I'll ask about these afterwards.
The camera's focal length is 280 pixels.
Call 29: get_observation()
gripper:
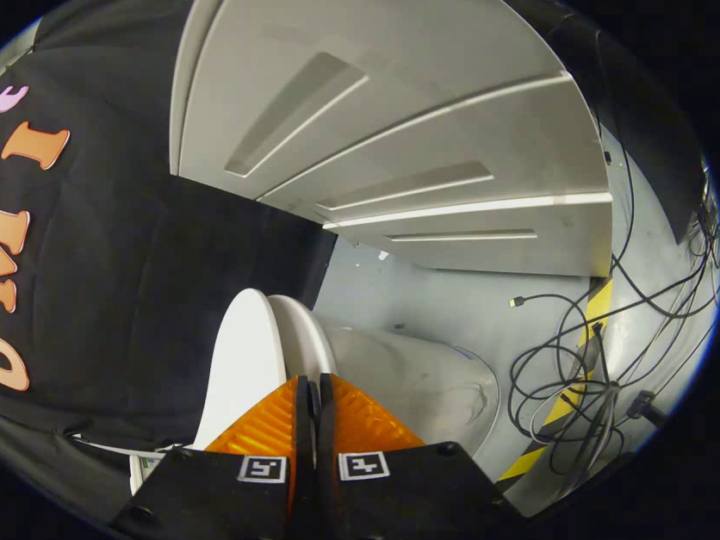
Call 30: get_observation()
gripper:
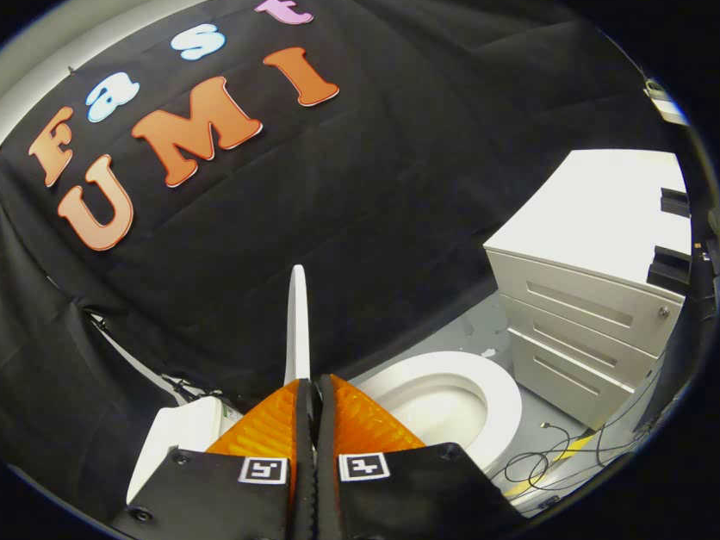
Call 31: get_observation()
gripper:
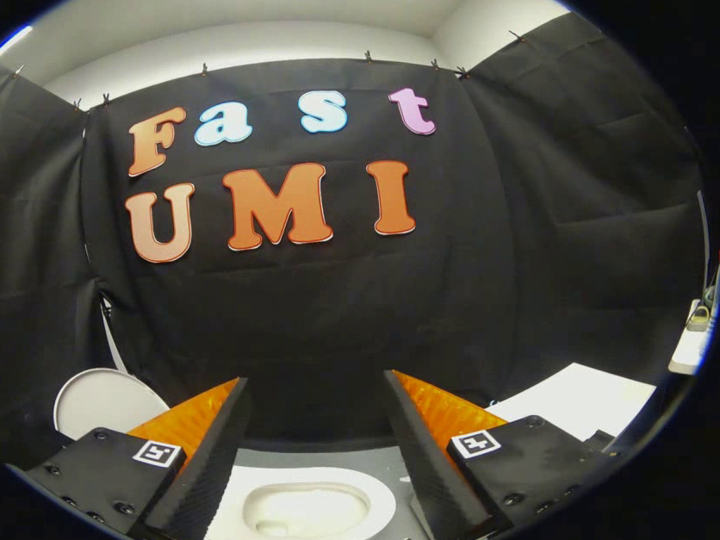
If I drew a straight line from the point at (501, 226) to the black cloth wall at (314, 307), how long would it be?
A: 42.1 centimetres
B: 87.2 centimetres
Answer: B: 87.2 centimetres
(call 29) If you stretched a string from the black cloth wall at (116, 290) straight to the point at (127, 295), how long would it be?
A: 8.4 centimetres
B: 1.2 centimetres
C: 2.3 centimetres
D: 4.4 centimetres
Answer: D: 4.4 centimetres
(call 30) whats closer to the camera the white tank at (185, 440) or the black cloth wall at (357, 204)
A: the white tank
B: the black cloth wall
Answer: A: the white tank
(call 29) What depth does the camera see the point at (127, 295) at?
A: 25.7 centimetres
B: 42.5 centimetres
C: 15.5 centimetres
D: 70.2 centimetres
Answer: D: 70.2 centimetres
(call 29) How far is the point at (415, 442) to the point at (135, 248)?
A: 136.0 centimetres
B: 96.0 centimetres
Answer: B: 96.0 centimetres
